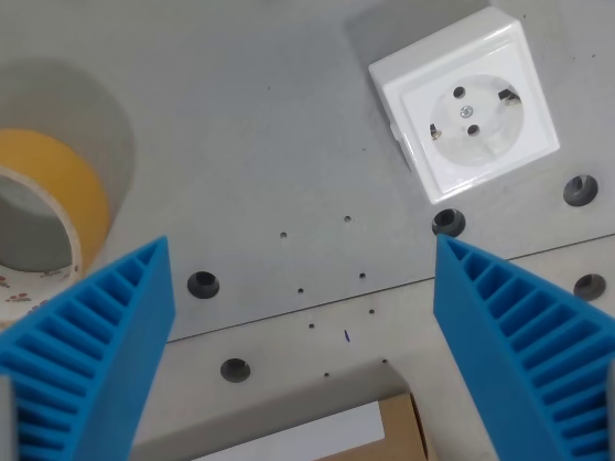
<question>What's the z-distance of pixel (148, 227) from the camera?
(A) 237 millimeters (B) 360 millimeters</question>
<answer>(B) 360 millimeters</answer>
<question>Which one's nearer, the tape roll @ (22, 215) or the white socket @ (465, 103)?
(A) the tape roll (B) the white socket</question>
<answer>(B) the white socket</answer>
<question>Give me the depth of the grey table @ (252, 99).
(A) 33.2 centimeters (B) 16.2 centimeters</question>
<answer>(A) 33.2 centimeters</answer>
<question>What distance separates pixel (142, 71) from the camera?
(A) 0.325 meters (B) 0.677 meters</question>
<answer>(A) 0.325 meters</answer>
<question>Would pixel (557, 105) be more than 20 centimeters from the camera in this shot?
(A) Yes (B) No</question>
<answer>(A) Yes</answer>
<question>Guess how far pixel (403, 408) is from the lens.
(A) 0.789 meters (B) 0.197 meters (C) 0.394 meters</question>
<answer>(C) 0.394 meters</answer>
